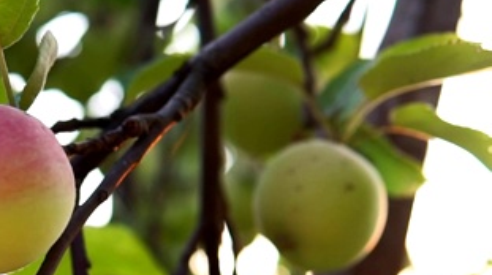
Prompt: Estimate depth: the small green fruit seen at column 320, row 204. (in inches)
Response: roughly 30.4 inches

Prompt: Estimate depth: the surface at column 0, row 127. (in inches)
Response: roughly 20.7 inches

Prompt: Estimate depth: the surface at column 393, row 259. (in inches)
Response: roughly 35.7 inches

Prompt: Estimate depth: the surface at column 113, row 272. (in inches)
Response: roughly 37.3 inches

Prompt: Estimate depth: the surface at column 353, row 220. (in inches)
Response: roughly 30.5 inches

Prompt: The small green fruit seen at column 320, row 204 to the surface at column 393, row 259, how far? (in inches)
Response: roughly 5.7 inches

